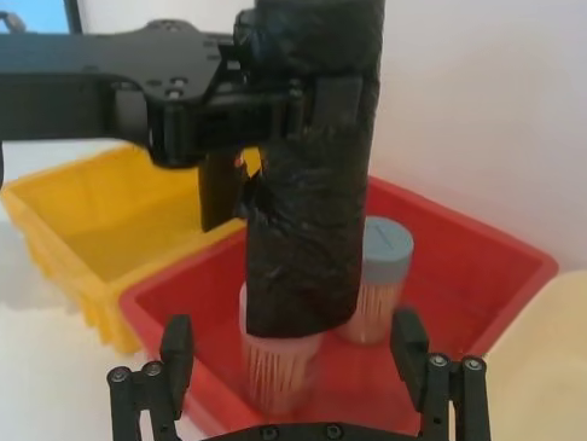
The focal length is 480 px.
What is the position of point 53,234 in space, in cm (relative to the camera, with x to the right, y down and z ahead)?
(-17.8, 1.1, 34.2)

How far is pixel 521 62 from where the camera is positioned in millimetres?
357

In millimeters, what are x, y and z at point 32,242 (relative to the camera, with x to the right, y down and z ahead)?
(-199, 17, 350)

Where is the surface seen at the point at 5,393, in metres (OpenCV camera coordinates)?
(-0.195, 0.117, 0.311)

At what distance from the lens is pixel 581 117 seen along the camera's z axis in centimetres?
34.2

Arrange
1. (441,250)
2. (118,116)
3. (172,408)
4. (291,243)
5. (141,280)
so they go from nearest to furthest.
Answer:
(172,408)
(118,116)
(291,243)
(141,280)
(441,250)

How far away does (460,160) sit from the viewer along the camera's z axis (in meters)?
0.42

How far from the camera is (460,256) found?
0.39 meters

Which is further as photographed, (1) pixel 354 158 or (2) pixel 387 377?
(2) pixel 387 377

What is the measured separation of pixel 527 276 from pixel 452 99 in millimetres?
159

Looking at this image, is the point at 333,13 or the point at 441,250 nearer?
the point at 333,13

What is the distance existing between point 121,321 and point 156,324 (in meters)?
0.06

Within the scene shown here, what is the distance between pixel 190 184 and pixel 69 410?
0.893 feet

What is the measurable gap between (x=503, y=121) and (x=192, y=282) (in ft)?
0.89

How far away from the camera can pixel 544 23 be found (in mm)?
335

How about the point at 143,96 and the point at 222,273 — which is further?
the point at 222,273

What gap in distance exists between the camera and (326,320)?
24.7 centimetres

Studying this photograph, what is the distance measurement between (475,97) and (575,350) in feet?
0.67

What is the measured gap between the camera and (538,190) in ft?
1.26

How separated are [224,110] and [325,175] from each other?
5.3 centimetres

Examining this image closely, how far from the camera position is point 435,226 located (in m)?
0.40

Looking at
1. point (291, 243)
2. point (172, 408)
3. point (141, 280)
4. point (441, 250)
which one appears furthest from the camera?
point (441, 250)

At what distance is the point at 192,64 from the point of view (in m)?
0.17
